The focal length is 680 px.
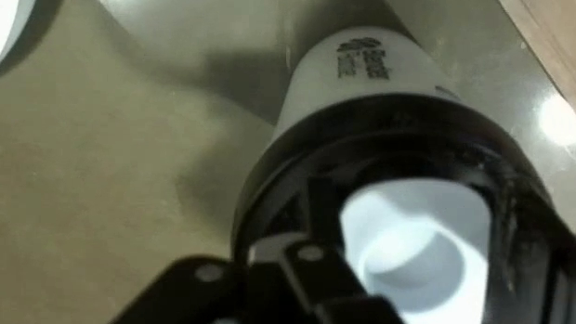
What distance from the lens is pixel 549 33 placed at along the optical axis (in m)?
1.250

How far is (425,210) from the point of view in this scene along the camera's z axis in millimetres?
156

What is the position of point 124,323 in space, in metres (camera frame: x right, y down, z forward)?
(-0.025, 0.025, 0.106)

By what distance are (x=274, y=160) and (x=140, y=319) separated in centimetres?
7.7

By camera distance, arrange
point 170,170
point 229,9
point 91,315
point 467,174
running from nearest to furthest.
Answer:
point 467,174 → point 229,9 → point 170,170 → point 91,315

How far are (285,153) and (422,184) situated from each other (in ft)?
0.120

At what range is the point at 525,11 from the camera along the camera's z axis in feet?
4.055

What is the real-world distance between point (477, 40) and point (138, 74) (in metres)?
0.156

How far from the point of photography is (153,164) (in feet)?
1.118

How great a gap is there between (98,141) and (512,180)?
0.228 m

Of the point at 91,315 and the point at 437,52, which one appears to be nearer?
the point at 437,52

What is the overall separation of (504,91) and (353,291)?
0.228 metres

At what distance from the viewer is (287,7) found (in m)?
0.303

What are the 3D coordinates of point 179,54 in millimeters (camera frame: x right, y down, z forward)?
(-50, -50, 315)

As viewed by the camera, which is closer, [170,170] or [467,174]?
[467,174]

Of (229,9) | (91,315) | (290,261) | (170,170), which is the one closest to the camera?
(290,261)

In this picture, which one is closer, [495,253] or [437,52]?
[495,253]

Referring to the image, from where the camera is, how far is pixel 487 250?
159mm

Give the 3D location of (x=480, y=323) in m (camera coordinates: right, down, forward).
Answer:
(0.046, 0.039, 0.163)

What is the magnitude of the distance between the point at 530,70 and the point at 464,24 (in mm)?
38

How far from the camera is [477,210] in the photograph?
0.157m

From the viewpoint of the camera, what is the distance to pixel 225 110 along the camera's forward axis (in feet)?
1.070

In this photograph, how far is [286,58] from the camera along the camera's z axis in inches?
12.33
